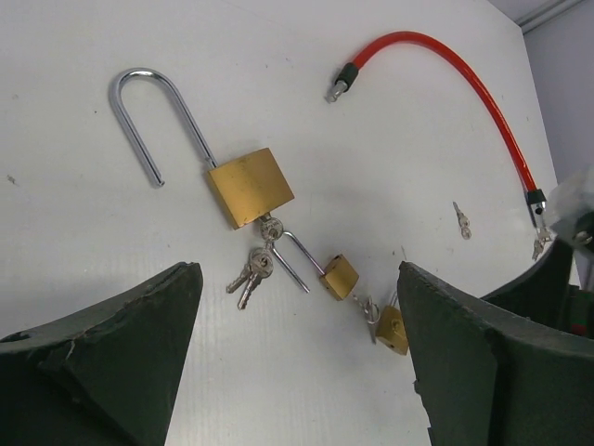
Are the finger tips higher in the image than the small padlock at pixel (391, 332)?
Yes.
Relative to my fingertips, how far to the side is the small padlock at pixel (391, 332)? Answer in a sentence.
In the left-right direction, the small padlock at pixel (391, 332) is displaced from the claw by 3.2 inches to the right.
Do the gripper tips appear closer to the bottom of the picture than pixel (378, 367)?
No.
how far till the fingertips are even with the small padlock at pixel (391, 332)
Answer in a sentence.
Along the gripper's pointing direction, the small padlock at pixel (391, 332) lies ahead of the fingertips by 2.0 inches.
